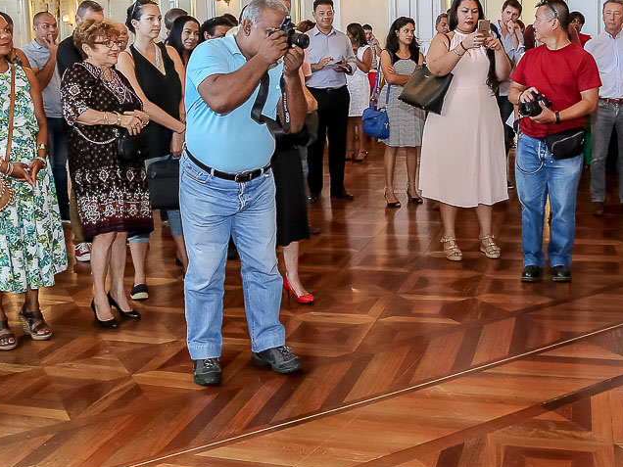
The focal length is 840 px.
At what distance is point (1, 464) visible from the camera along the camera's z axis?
2707 millimetres

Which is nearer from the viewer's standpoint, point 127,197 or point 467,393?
point 467,393

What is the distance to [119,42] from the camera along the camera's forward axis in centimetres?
382

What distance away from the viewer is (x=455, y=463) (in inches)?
102

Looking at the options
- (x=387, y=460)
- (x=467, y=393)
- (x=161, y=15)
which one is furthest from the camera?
(x=161, y=15)

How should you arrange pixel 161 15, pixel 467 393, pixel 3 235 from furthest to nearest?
pixel 161 15, pixel 3 235, pixel 467 393

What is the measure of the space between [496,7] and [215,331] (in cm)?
713

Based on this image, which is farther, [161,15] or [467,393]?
[161,15]

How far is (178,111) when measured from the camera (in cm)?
454

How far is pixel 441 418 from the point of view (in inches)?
114

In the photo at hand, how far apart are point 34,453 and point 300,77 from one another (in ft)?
5.74

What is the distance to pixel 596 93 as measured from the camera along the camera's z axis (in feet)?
13.9

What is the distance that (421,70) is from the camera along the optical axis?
4.75 m

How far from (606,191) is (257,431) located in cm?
496

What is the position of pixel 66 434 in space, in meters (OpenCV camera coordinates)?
(-0.82, 0.66, 2.90)

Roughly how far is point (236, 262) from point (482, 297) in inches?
64.3

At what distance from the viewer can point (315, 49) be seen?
23.7 ft

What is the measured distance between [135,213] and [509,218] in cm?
302

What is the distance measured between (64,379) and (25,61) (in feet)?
4.29

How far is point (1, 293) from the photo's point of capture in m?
3.92

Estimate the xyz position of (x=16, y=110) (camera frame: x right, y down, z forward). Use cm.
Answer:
(-124, -52, 355)

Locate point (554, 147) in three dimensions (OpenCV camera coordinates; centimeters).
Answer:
(124, -44, 423)

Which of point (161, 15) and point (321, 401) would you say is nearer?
point (321, 401)
